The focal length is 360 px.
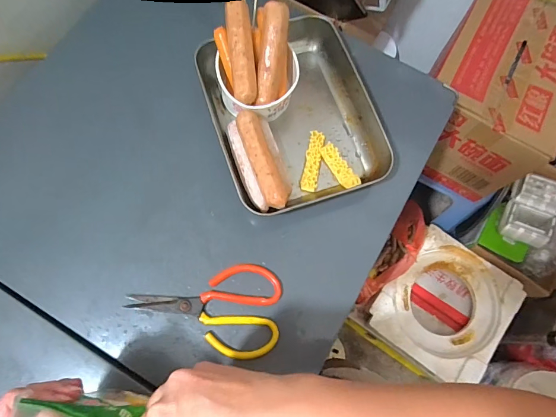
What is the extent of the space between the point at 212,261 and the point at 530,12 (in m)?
0.783

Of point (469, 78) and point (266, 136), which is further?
point (469, 78)

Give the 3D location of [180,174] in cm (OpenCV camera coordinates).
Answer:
(-12.6, -4.4, 46.7)

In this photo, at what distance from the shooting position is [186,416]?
21.7 cm

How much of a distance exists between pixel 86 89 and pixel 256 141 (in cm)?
26.5

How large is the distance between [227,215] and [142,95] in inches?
8.40

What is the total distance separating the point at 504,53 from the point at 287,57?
0.496 meters

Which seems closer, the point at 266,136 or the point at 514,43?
the point at 266,136

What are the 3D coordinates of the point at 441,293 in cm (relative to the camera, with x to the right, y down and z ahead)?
(46.1, 24.0, 103.7)

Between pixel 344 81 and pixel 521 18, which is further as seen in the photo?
pixel 521 18

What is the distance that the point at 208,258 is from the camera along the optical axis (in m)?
0.445

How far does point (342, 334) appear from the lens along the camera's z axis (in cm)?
119.1

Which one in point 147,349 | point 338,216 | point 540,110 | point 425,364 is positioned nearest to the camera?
point 147,349

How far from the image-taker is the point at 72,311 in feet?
1.372

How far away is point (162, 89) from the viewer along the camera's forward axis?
508mm

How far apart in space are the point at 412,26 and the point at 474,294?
2.414ft

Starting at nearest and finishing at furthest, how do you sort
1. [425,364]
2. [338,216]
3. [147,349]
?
1. [147,349]
2. [338,216]
3. [425,364]

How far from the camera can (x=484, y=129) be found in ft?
2.133

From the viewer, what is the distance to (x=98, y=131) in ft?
1.593

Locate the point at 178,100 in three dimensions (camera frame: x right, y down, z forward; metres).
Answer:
(-0.138, -0.150, 0.503)

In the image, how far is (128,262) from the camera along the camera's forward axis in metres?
0.436

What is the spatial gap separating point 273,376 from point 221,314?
19.5 centimetres

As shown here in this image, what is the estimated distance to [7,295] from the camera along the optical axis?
0.420 meters
